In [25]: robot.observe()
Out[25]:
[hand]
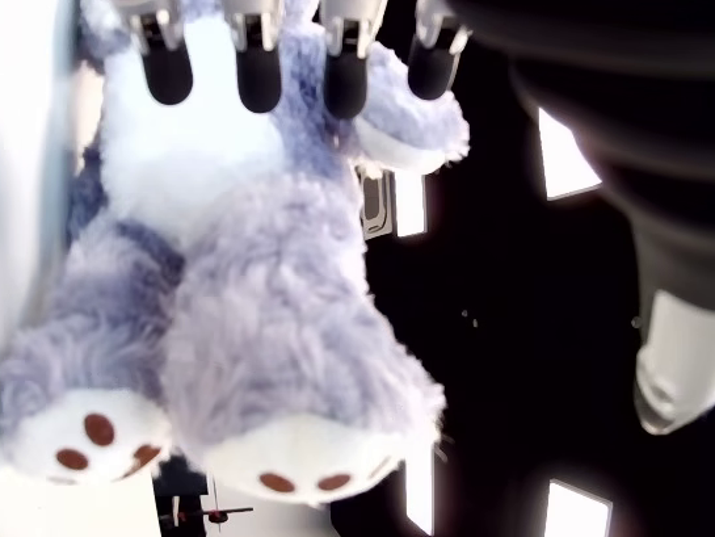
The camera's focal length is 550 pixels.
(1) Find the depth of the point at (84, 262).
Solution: 0.149 meters
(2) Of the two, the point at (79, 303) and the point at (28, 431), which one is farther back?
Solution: the point at (79, 303)
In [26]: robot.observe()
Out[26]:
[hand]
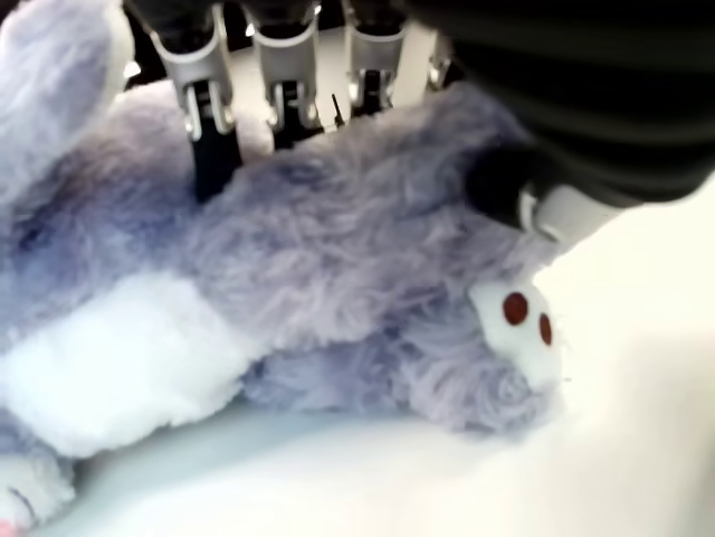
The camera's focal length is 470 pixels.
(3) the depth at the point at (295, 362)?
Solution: 0.125 meters
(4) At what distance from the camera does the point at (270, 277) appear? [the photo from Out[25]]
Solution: 0.111 meters
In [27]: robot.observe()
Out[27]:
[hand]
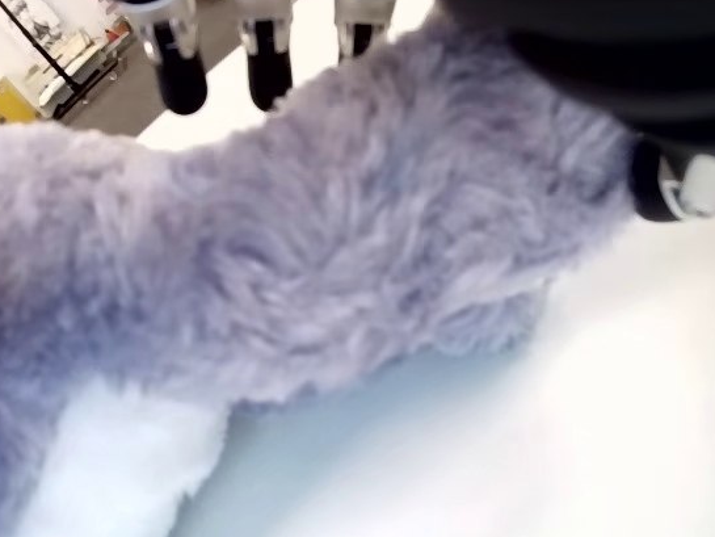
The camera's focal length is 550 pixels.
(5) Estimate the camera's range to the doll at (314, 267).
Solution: 0.104 meters
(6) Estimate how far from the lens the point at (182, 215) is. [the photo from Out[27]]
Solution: 0.103 meters
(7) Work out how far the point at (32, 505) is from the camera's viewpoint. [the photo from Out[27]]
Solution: 0.101 meters
